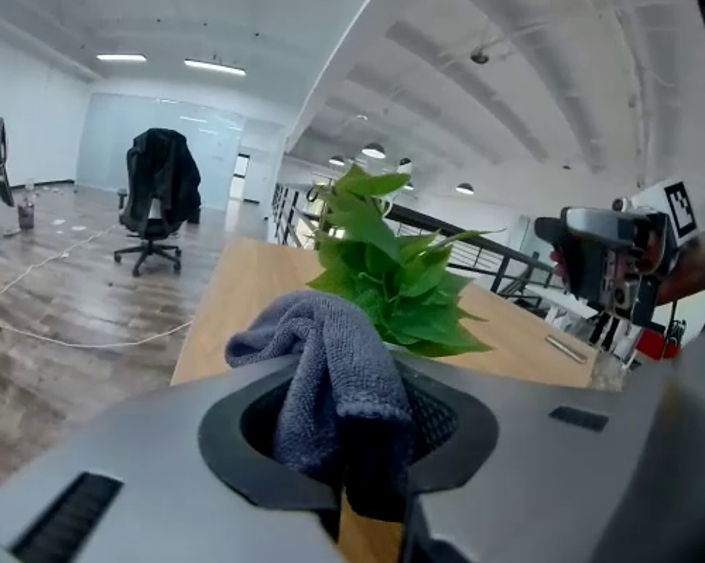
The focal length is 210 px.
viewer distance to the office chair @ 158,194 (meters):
1.07
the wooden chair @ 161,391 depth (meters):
can't see any wooden chair
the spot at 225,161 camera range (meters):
3.84
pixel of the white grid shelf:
no white grid shelf in view
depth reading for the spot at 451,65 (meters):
2.25
